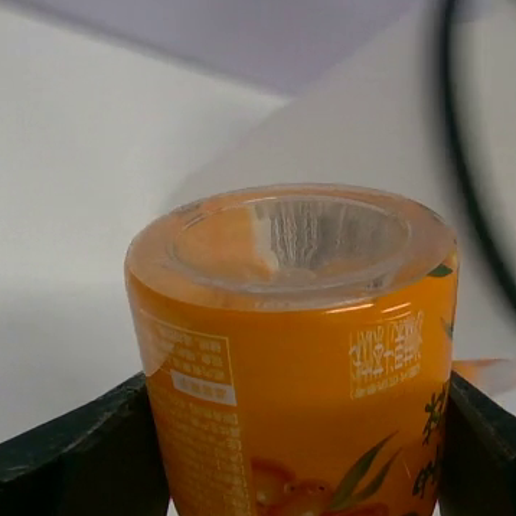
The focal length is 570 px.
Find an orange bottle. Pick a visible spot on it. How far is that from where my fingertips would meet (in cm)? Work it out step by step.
Where the fingertips would meet: at (306, 377), depth ≈ 14.9 cm
Orange bottle: at (293, 307), depth ≈ 8.4 cm
Ahead = object depth − fingertip depth = 8.4 − 14.9 = -6.5 cm
Right of the fingertips ≈ 0.1 cm
Down from the fingertips ≈ -1.8 cm
Distance = √(ahead² + right² + down²) = √((-6.5)² + 0.1² + (-1.8)²) = 6.7 cm
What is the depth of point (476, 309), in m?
0.227
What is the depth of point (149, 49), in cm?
40.2
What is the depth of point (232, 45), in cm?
41.3
